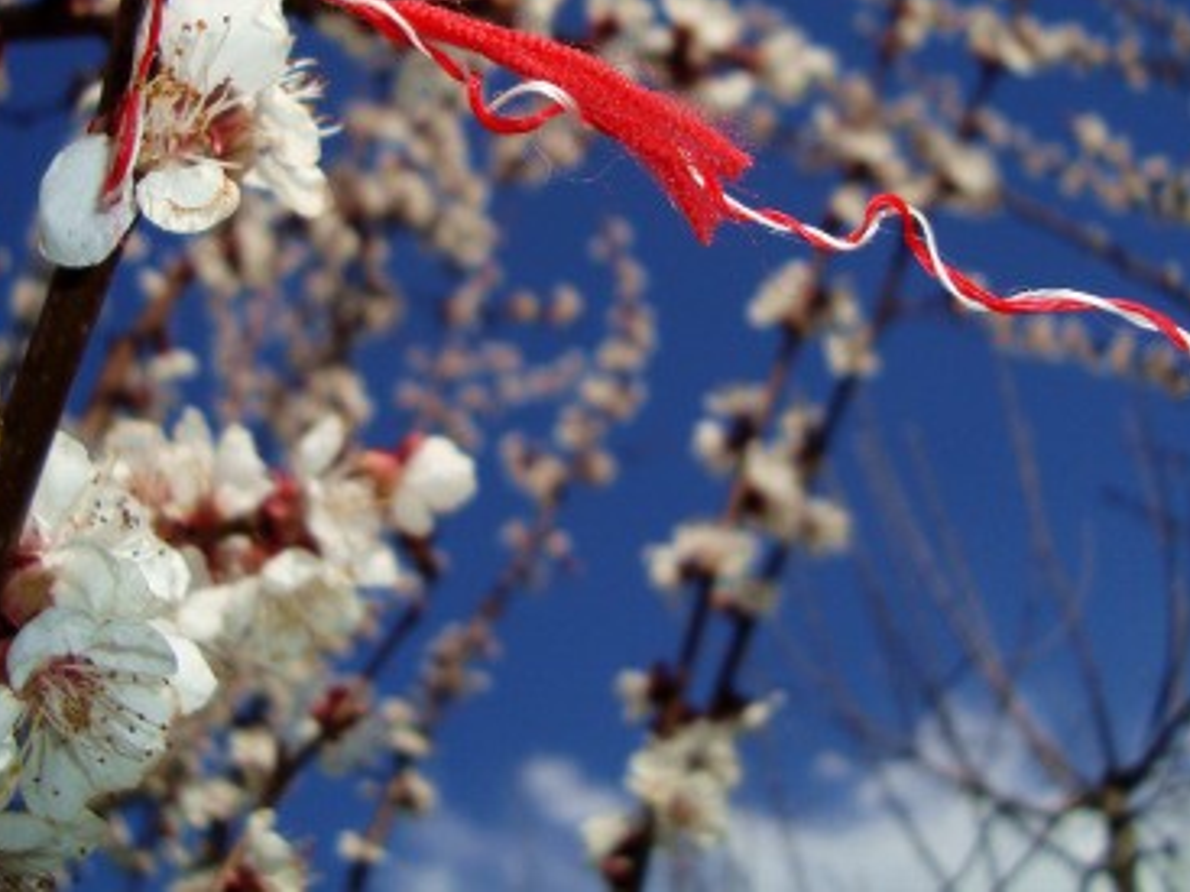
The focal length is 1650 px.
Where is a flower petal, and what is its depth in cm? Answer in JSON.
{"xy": [225, 30], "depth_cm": 14.8}
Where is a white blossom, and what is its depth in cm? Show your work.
Location: (192, 128)
Opposite edges: (63, 264), (286, 27)
Span in pixels = sqrt((286 - 63)^2 + (264 - 27)^2) = 325 px
Physical span: about 2.9 cm
Depth = focal length * physical span / span in pixels = 1650 * 2.9 / 325 = 14.7 cm
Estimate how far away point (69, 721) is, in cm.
15.4
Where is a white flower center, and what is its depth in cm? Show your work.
Location: (92, 708)
Opposite edges: (34, 676), (154, 744)
Span in pixels = sqrt((154 - 34)^2 + (744 - 676)^2) = 138 px
Physical span: about 1.3 cm
Depth = focal length * physical span / span in pixels = 1650 * 1.3 / 138 = 15.5 cm
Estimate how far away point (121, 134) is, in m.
0.14
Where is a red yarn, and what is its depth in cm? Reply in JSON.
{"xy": [598, 108], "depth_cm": 14.0}
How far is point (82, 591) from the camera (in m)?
0.15
